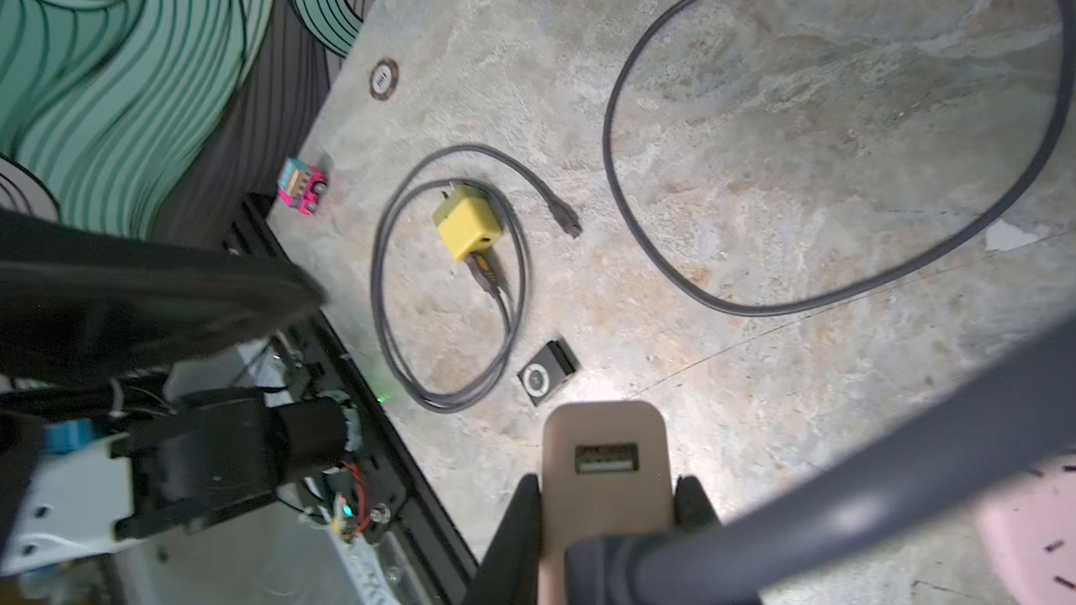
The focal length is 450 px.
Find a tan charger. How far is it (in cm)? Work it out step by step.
Location: (604, 434)
Opposite edges: (542, 525), (673, 525)
Span in the image = 673 - 542 = 131 px
Real span ≈ 2.4 cm
Depth = focal length * real span / span in the image = 450 * 2.4 / 131 = 8.2 cm
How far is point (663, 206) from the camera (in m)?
0.31
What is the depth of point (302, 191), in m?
0.48
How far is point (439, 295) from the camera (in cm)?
40.2
